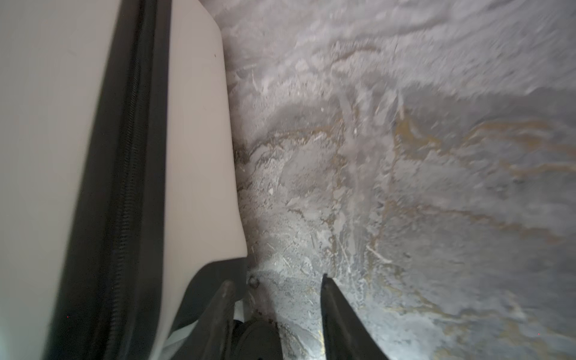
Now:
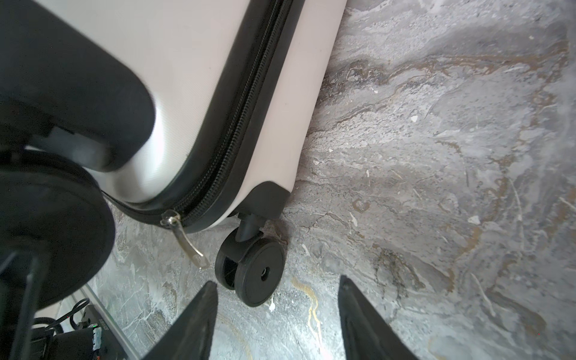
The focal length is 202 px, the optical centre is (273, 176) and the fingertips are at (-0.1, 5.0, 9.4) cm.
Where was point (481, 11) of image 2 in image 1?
[290, 90]
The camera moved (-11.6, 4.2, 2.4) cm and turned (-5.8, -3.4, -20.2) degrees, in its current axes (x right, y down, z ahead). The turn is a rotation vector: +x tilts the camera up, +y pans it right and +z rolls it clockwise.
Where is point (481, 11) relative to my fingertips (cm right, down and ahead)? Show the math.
In image 1: (290, 90)
Lens distortion: small
With the camera's turn undone = (290, 90) rotated by (5.8, 3.4, 20.2) degrees = (337, 78)
Parallax in x = 337 - 481 = -144 px
Pixels from centre = 337 - 273 = 64 px
Depth = (focal length * move right - pixels from centre * move ahead) / parallax = (202 * (-11.6) - 64 * 2.4) / (-144) = (-2343.2 - 153.6) / (-144) = -2496.8 / (-144) = 17.3 cm
Right of the camera ~ 17.9 cm
Down from the camera ~ -13.3 cm
From the fingertips = (right, down, depth) - fingertips = (17.9, -13.3, 17.3) - (-0.1, 5.0, 9.4) = (18.0, -18.3, 7.9) cm
Between the fingers? no
